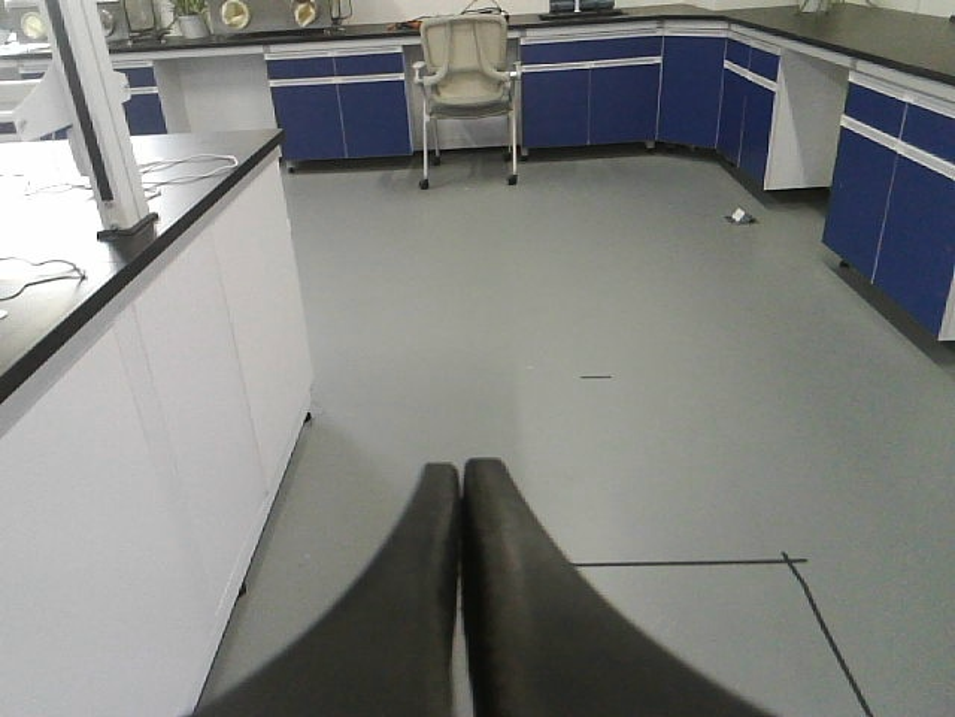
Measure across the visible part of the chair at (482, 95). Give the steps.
True size ≈ 51.3 cm
Edges: (422, 98), (517, 94)
Apparent size = √((517 − 422)² + (98 − 94)²) = 95 px
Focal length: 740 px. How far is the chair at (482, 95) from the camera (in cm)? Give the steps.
Depth = focal length × true size ÷ apparent size = 740 × 51.3 ÷ 95 = 399.6 cm
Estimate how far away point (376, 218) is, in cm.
368.2
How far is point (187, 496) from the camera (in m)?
1.232
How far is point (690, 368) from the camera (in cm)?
219.1
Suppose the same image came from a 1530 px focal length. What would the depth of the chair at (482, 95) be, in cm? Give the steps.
Depth = focal length × true size ÷ apparent size = 1530 × 51.3 ÷ 95 = 826.2 cm
